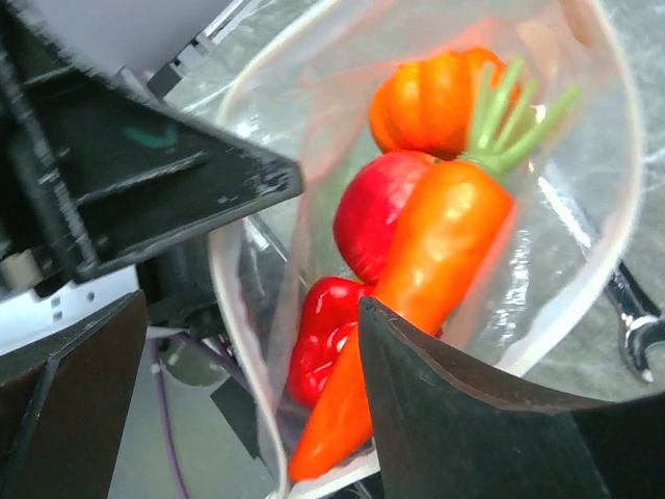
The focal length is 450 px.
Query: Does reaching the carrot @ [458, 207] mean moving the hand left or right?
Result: right
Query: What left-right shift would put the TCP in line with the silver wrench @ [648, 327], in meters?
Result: right: 0.261 m
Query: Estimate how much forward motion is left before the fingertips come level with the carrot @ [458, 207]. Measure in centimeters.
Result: 4.8 cm
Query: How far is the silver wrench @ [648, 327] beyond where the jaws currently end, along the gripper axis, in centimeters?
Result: 7.1 cm
